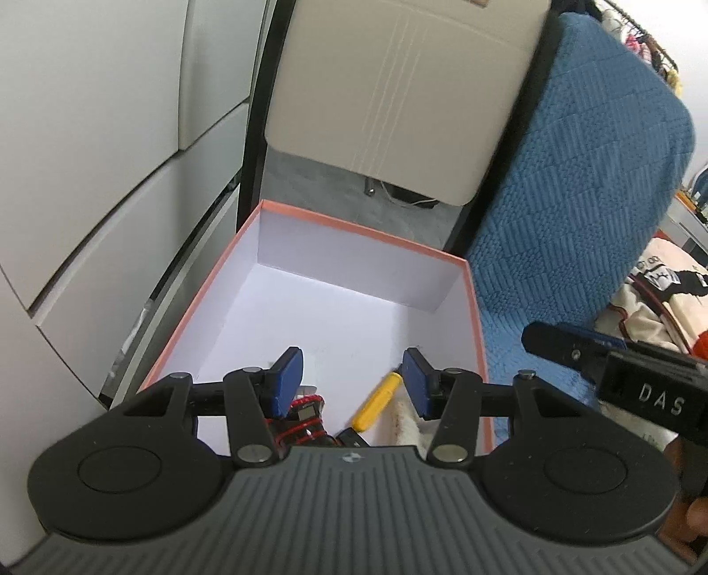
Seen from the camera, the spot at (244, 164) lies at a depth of 17 inches.
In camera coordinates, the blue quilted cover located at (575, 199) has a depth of 16 inches.
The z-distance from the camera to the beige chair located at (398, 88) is 14 inches.
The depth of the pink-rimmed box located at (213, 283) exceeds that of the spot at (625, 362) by 10 inches.
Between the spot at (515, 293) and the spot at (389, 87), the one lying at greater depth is the spot at (515, 293).
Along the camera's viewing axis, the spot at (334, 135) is 16 inches out.
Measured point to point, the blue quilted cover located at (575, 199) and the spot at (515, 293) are 8 inches apart.
